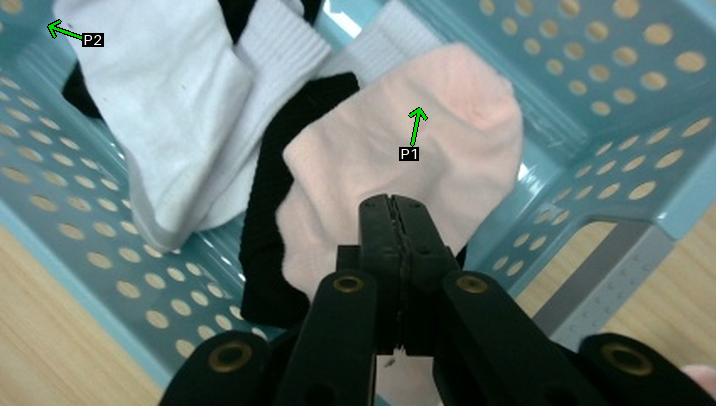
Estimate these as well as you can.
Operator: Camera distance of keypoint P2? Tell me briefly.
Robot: About 20.5 centimeters from the camera.
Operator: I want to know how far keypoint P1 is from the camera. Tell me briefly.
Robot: Approximately 14.4 centimeters.
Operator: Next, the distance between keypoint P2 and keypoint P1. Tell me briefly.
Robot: ~21.5 centimeters
